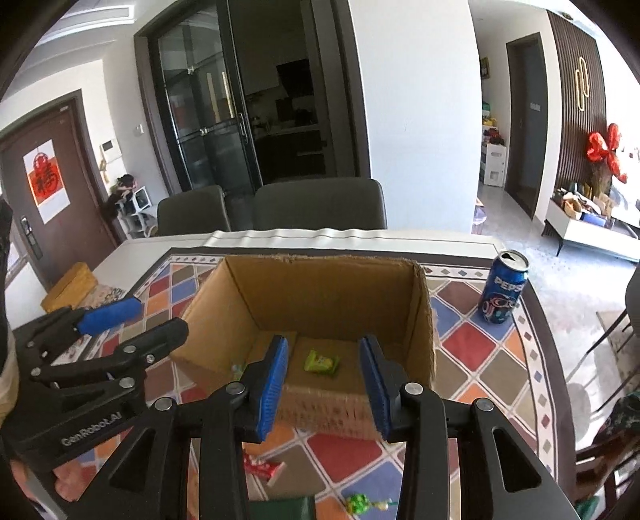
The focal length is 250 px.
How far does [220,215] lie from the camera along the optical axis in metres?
0.805

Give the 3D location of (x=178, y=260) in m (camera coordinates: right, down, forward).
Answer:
(-0.417, -0.043, 0.623)

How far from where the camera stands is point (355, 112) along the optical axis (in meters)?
1.006

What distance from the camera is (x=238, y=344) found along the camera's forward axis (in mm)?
319

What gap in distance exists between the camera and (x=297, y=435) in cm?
24.9

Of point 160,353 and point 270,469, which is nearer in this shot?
point 160,353

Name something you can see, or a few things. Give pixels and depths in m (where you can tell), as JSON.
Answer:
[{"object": "cardboard box", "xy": [320, 304], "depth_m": 0.301}, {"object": "blue Pepsi can", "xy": [502, 292], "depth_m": 0.282}, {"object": "green wrapped candy", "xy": [360, 502]}, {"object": "yellow-green packet", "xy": [321, 362], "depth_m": 0.309}, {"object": "dark green package", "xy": [280, 508]}, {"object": "patterned tablecloth", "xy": [472, 344], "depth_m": 0.305}]

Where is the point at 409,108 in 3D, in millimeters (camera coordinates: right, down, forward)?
(409, -798, 926)

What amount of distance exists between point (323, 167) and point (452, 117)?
2.397 m

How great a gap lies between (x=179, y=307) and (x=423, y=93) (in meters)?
1.269

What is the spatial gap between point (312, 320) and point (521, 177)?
11.035ft

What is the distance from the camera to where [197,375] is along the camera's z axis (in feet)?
0.635

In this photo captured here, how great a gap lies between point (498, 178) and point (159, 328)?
144.36 inches

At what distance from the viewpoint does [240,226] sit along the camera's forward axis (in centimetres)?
184.0

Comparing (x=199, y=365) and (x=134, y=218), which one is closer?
(x=199, y=365)

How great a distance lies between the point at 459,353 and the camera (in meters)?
0.300

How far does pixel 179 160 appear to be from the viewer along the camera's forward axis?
4.968 feet

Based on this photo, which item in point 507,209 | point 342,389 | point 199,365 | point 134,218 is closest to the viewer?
point 199,365
